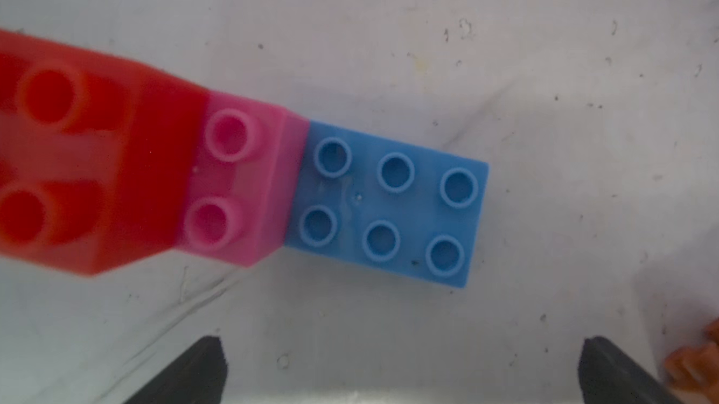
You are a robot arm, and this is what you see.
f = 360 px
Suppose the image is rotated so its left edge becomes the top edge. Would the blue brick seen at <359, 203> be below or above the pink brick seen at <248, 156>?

Below

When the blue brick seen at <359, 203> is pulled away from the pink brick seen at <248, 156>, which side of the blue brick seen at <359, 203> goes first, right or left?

Right

